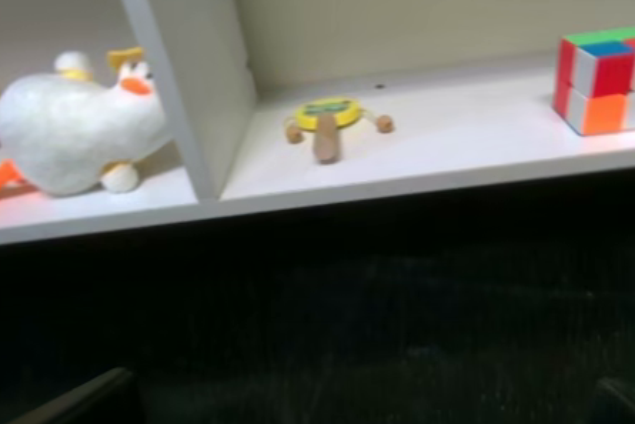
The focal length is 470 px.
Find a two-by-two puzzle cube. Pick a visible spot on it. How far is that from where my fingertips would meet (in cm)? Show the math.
Where the fingertips would meet: pixel (365, 380), depth ≈ 9.9 cm
Two-by-two puzzle cube: pixel (618, 62), depth ≈ 26.9 cm
Ahead = object depth − fingertip depth = 26.9 − 9.9 = 17.0 cm
Right of the fingertips ≈ 14.7 cm
Down from the fingertips ≈ -13.2 cm
Straight-line distance = √(ahead² + right² + down²) = √(17.0² + 14.7² + (-13.2)²) = 26.1 cm
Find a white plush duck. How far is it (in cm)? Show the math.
Location: (79, 127)
Edges: (41, 75), (56, 194)
Apparent span = √((56 − 41)² + (194 − 75)²) = 120 px
Physical span ≈ 7.4 cm
Distance from the camera = focal length × physical span / apparent span = 470 × 7.4 / 120 = 29.0 cm
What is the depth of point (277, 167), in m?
0.312
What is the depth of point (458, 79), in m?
0.406
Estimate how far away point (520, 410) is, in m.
0.251
